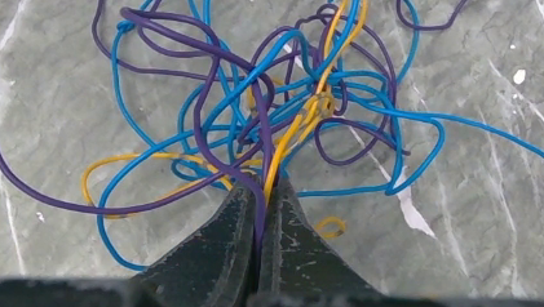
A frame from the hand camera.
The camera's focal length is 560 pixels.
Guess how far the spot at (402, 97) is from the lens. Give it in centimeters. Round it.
25
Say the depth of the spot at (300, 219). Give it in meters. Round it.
0.11
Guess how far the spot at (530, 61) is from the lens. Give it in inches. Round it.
10
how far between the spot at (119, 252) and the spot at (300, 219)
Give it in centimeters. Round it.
13
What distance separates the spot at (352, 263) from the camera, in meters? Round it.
0.23
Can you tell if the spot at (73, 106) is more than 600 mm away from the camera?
No
